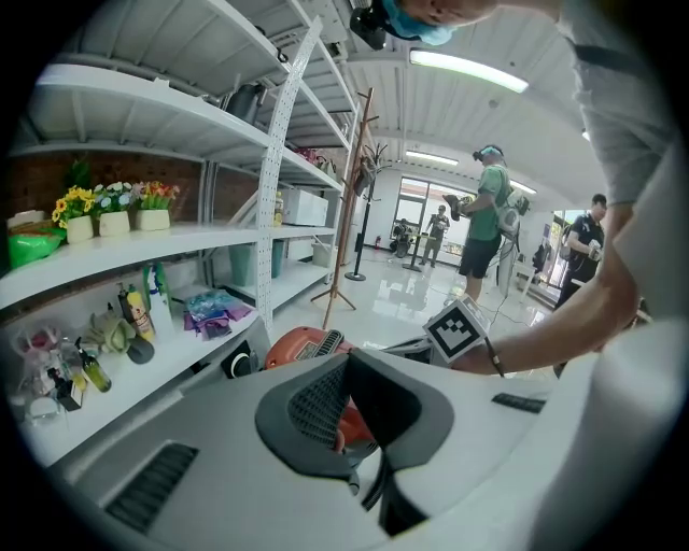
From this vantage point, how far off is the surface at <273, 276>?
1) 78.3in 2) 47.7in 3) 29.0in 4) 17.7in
2) 47.7in
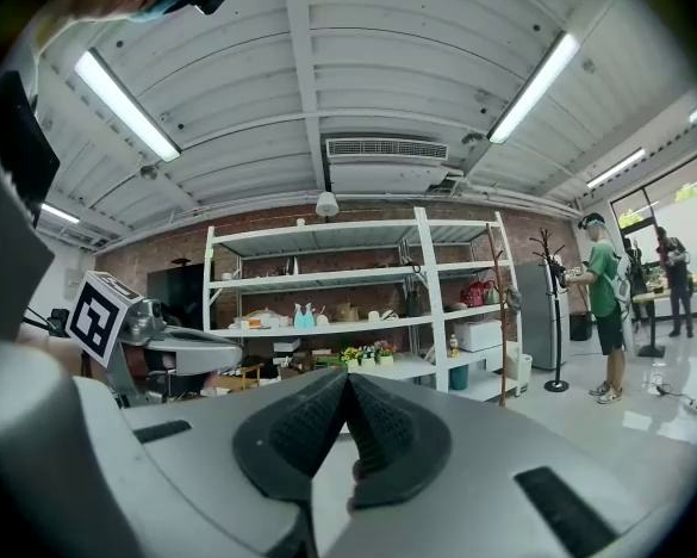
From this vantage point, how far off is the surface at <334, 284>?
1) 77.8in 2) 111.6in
1) 77.8in
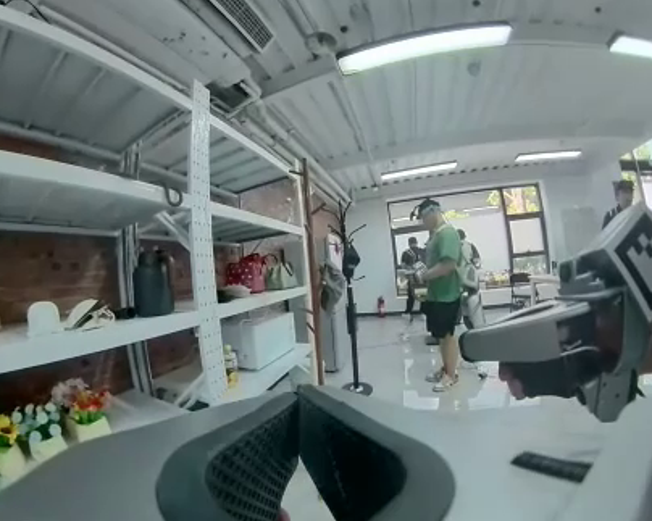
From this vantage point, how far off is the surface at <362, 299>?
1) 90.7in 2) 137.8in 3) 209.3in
3) 209.3in
